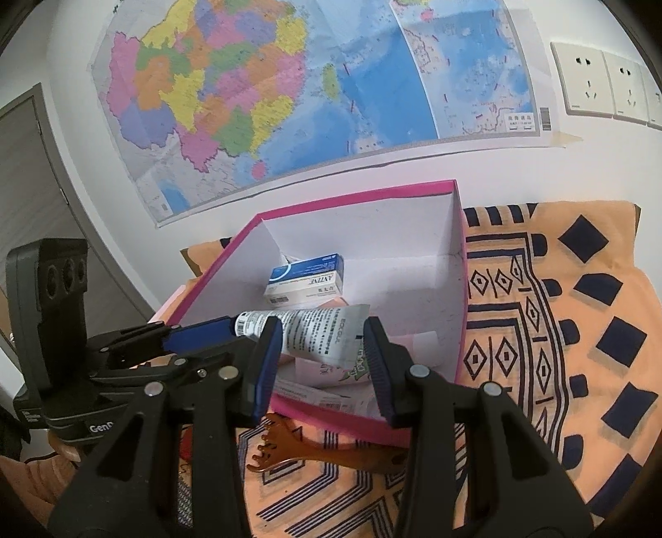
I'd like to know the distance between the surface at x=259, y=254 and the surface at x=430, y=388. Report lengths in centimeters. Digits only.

35.2

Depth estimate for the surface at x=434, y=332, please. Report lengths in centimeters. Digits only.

20.1

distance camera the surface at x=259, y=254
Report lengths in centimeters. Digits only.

39.1

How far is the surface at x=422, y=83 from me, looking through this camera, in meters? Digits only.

0.216

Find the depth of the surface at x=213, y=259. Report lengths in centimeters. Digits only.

56.4

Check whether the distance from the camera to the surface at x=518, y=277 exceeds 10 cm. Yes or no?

Yes.

